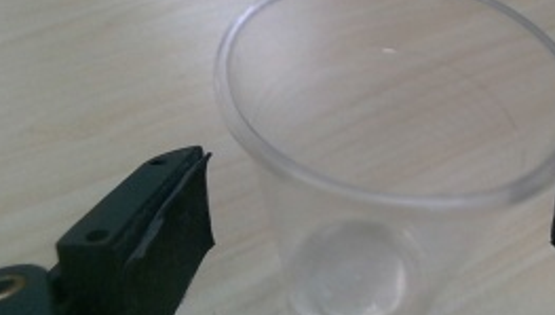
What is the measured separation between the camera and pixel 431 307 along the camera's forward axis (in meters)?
0.147

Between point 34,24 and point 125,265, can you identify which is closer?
point 125,265

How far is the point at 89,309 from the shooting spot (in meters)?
0.069

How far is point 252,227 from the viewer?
0.561ft

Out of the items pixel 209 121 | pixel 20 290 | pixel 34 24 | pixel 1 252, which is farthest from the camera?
pixel 34 24

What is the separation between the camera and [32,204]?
0.597 ft

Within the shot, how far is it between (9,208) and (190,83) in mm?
89

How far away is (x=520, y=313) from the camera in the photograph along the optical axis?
0.144 m

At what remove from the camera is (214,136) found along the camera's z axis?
201mm

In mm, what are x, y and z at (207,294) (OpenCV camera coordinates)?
(-22, 45, 155)

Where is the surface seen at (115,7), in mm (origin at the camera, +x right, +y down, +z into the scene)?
(-92, -86, 271)

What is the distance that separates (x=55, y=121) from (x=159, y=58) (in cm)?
5.7

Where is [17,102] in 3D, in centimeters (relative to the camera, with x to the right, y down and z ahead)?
(-11.5, -2.5, 21.9)

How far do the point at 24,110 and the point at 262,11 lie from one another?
158 mm

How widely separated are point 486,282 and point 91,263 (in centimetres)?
13.3

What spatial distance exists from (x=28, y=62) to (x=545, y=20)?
0.286 metres

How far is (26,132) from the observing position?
0.207 m

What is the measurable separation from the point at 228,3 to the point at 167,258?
0.724 feet

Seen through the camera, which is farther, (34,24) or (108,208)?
(34,24)

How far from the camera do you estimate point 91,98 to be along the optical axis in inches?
8.65

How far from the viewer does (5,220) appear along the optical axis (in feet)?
0.582

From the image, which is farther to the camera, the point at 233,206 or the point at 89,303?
the point at 233,206

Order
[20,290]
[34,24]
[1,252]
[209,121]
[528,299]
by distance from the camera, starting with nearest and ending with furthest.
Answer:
[20,290] → [528,299] → [1,252] → [209,121] → [34,24]
